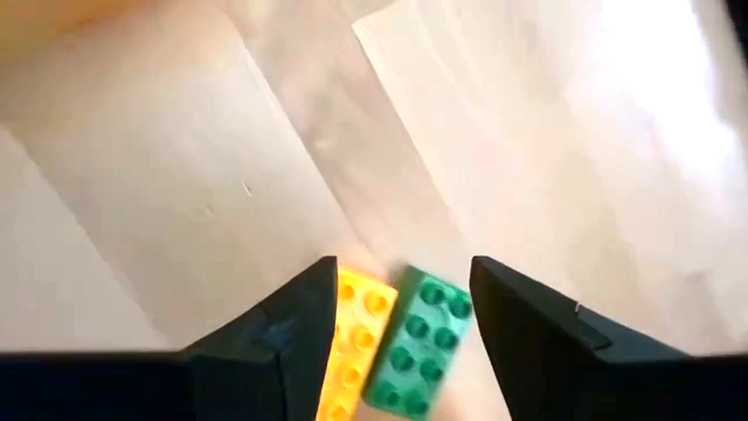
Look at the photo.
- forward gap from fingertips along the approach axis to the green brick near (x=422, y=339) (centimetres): 4.3
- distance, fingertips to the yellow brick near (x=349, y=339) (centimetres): 6.5
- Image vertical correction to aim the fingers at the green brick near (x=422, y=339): down
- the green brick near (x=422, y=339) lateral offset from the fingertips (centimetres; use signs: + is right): +1.2
